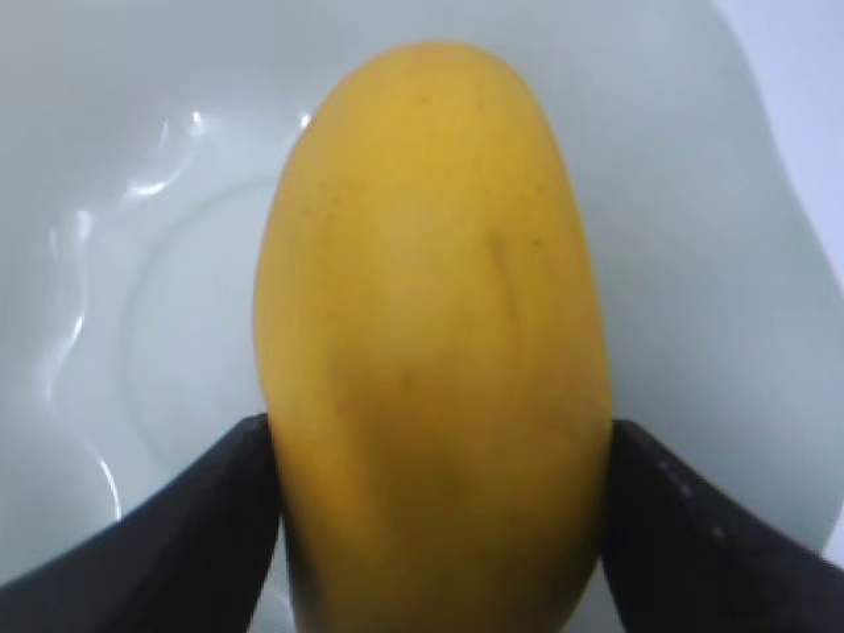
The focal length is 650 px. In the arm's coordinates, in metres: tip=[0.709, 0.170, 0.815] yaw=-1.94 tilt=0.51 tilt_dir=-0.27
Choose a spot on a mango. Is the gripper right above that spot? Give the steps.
Mango: pixel (435, 303)
Where the gripper would land: (434, 464)
Offset right in the image ≈ 0.002 m
Offset up in the image ≈ 0.025 m
Image right, in the arm's axes = (cos(yaw), sin(yaw)) = (cos(-1.94), sin(-1.94)) = (-0.361, -0.933)
Image up, in the arm's axes = (-sin(yaw), cos(yaw)) = (0.933, -0.361)
Move = offset right × image right + offset up × image up = 0.002 × (-0.361, -0.933) + 0.025 × (0.933, -0.361) = (0.023, -0.011) m
New position = tip + move = (0.709, 0.170) + (0.023, -0.011) = (0.732, 0.159) m
Distance to move = √(0.023² + (-0.011)²) = 0.025 m
Lined up (within 0.02 m)? 0.025 ≥ 0.02, so no
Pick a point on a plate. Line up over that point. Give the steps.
Plate: pixel (147, 212)
Where the gripper would land: (434, 464)
Offset right in the image ≈ -0.078 m
Offset up in the image ≈ 0.059 m
Image right, in the arm's axes = (cos(yaw), sin(yaw)) = (cos(-1.94), sin(-1.94)) = (-0.361, -0.933)
Image up, in the arm's axes = (-sin(yaw), cos(yaw)) = (0.933, -0.361)
Move = offset right × image right + offset up × image up = -0.078 × (-0.361, -0.933) + 0.059 × (0.933, -0.361) = (0.083, 0.051) m
New position = tip + move = (0.709, 0.170) + (0.083, 0.051) = (0.792, 0.221) m
Distance to move = √(0.083² + 0.051²) = 0.097 m
Lined up already (within 0.02 m)? 0.097 ≥ 0.02, so no
